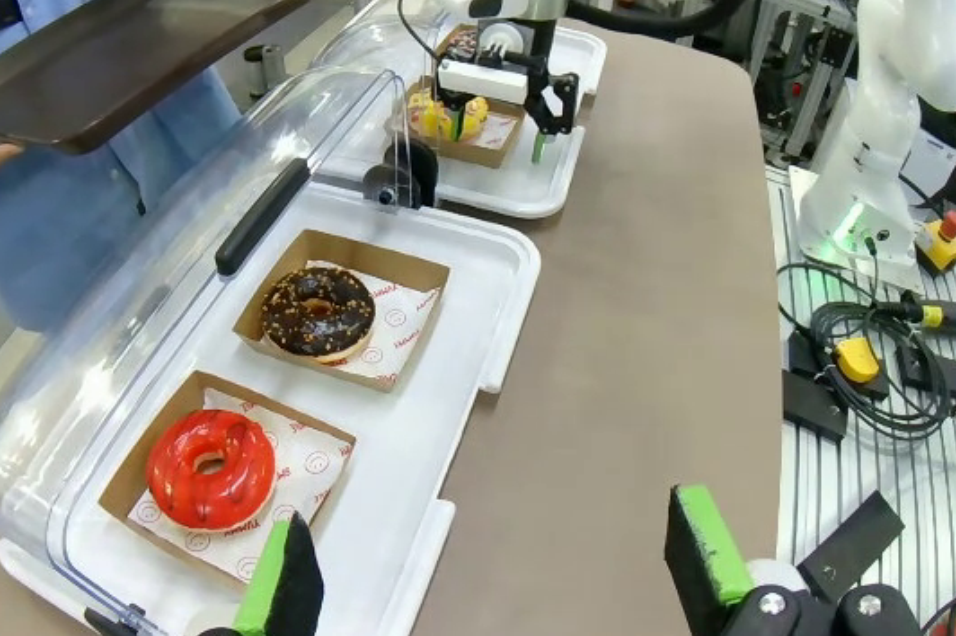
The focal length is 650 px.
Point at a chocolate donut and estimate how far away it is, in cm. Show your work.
Location: (318, 311)
Opposite edges: (263, 315), (374, 315)
Size in pixels = 374 - 263 = 111 px
Actual size ≈ 9.1 cm
Depth = focal length × actual size / size in pixels = 650 × 9.1 / 111 = 53.3 cm
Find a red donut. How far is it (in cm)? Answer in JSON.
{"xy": [207, 496], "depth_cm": 40.5}
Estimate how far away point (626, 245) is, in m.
0.632
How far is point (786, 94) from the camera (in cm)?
231.6
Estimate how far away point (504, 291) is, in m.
0.570
